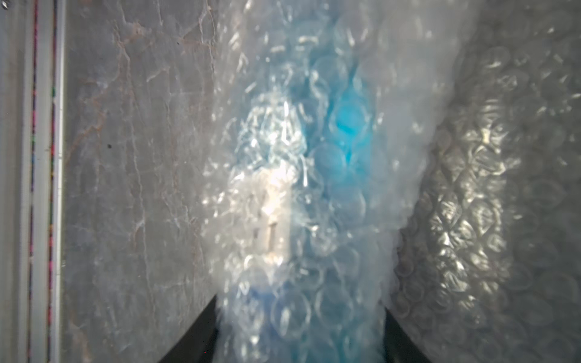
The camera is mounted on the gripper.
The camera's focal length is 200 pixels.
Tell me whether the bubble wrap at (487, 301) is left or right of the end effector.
right
